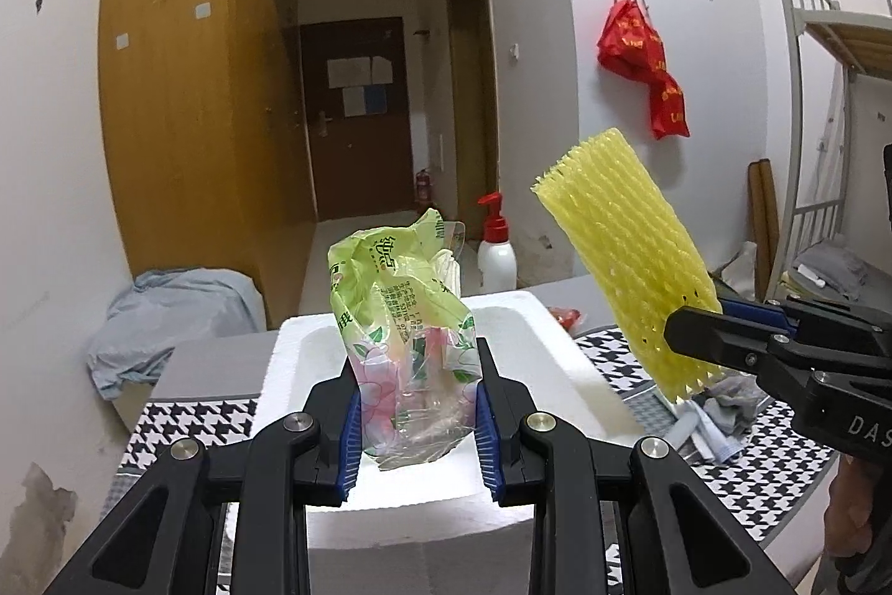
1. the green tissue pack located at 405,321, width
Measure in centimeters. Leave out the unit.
4
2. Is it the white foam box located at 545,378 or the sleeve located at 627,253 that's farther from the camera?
white foam box
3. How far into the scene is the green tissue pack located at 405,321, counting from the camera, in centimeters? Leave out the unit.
11
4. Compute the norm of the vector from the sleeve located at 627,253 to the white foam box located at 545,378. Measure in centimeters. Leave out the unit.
11
